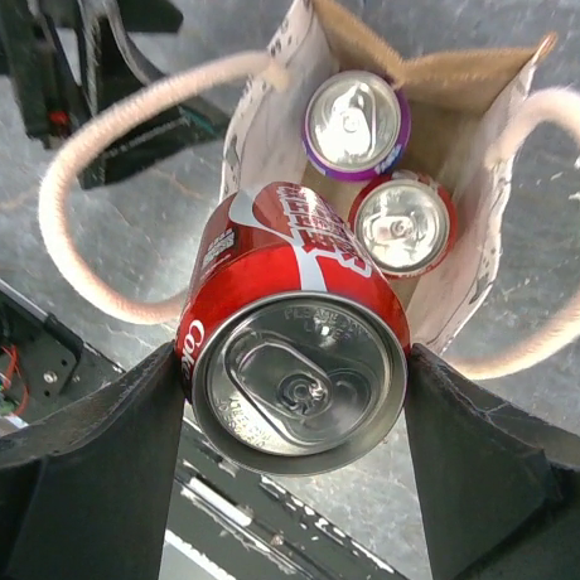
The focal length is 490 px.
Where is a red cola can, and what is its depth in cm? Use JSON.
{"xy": [294, 341], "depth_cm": 11.7}
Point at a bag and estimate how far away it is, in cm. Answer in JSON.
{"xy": [454, 141], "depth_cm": 35.7}
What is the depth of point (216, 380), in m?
0.119
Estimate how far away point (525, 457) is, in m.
0.069
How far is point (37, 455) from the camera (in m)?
0.067
